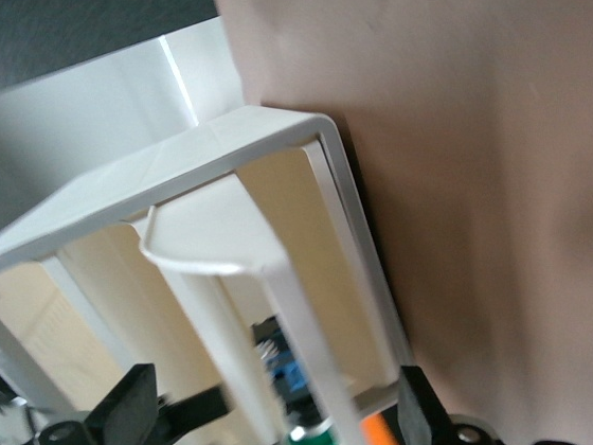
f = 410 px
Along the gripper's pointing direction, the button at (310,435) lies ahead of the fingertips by 7 centimeters.
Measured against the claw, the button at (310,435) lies right.
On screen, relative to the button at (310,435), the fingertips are higher.
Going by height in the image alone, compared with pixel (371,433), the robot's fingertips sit higher.
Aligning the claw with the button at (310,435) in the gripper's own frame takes 1 centimeter to the right and 6 centimeters down.
